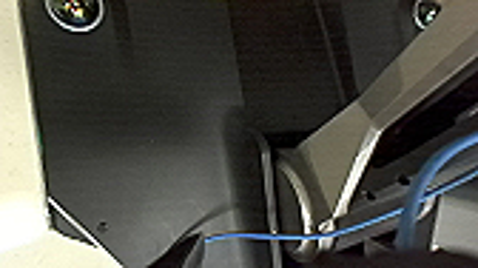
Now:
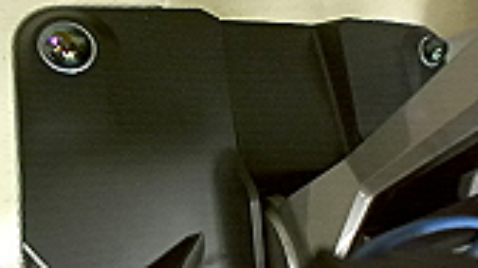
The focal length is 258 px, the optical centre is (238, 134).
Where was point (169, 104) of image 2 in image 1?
[177, 63]
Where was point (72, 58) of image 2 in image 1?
[80, 15]
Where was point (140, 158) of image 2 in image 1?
[153, 114]
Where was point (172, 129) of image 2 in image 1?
[181, 87]
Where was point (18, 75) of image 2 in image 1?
[32, 35]
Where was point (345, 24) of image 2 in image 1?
out of view
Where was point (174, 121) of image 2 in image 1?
[184, 79]
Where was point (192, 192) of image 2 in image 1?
[203, 146]
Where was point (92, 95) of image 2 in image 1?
[104, 54]
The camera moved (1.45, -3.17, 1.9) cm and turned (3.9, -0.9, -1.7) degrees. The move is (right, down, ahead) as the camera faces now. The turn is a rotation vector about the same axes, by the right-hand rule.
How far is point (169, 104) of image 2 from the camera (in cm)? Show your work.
Same point in image 1: (177, 63)
Lens distortion: small
With the camera's turn undone = (177, 63) rotated by (-3.9, 0.9, 1.7) degrees = (184, 80)
Disparity in y = 80 - 104 = -24 px
Pixels from centre = 80 - 134 = -54 px
Depth = (focal length * move down - pixels from centre * move ahead) / disparity = (258 * (-3.17) - (-54) * 1.9) / (-24) = (-817.86 - (-102.6)) / (-24) = -715.26 / (-24) = 29.8 cm
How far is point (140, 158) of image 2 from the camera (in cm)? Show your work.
Same point in image 1: (153, 114)
Lens distortion: small
With the camera's turn undone = (153, 114) rotated by (-3.9, 0.9, 1.7) degrees = (158, 129)
Disparity in y = 129 - 158 = -29 px
Pixels from centre = 129 - 134 = -5 px
Depth = (focal length * move down - pixels from centre * move ahead) / disparity = (258 * (-3.17) - (-5) * 1.9) / (-29) = (-817.86 - (-9.5)) / (-29) = -808.36 / (-29) = 27.9 cm
